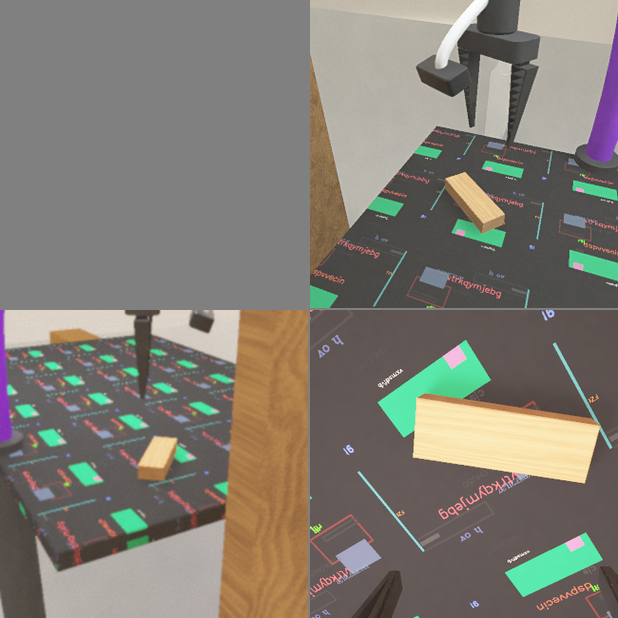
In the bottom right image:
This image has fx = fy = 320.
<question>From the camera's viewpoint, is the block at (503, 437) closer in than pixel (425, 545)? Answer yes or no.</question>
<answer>yes</answer>
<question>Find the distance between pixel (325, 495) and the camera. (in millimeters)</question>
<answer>273 mm</answer>
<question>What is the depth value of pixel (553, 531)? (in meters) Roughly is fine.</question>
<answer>0.26 m</answer>
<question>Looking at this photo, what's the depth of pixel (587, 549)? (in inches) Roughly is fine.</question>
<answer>10 in</answer>
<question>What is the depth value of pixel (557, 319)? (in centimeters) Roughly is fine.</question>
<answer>20 cm</answer>
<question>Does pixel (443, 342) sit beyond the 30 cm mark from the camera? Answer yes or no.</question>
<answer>no</answer>
